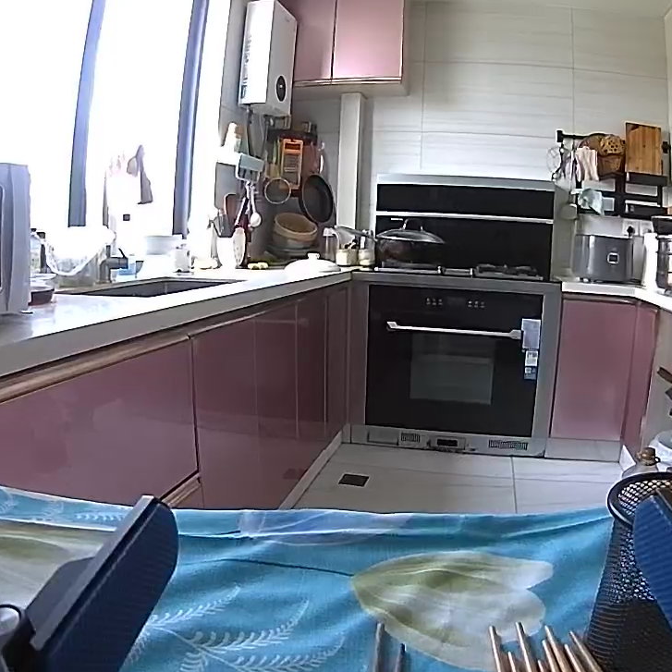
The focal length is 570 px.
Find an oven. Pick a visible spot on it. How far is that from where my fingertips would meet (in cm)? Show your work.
Where the fingertips would meet: pixel (403, 486), depth ≈ 13.1 cm
Oven: pixel (462, 356), depth ≈ 254.9 cm
Forward = object depth - fingertip depth = 254.9 - 13.1 = 241.8 cm
Right of the fingertips ≈ 26.1 cm
Down from the fingertips ≈ 4.4 cm
Straight-line distance = sqrt(forward^2 + right^2 + down^2) = sqrt(241.8^2 + 26.1^2 + 4.4^2) = 243.2 cm
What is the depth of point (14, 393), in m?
0.621
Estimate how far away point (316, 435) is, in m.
2.239
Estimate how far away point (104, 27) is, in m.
1.610
